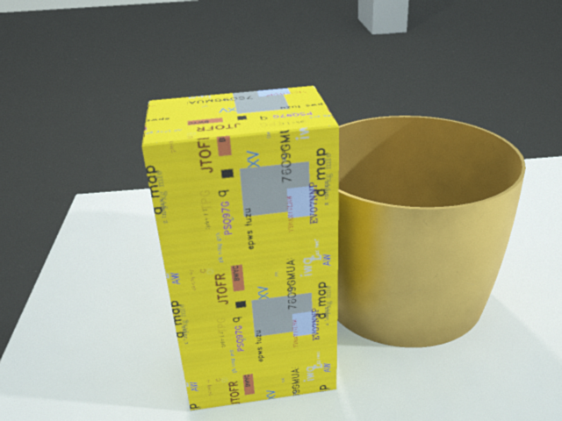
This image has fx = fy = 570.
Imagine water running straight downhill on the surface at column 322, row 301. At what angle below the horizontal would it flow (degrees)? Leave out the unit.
90
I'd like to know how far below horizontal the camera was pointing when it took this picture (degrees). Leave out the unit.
31
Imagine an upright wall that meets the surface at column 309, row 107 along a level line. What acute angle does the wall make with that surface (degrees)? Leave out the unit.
90
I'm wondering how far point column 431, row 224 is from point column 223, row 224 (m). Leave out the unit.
0.113
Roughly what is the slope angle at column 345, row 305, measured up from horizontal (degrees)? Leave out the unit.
82
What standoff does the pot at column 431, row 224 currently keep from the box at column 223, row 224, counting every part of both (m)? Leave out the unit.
0.005
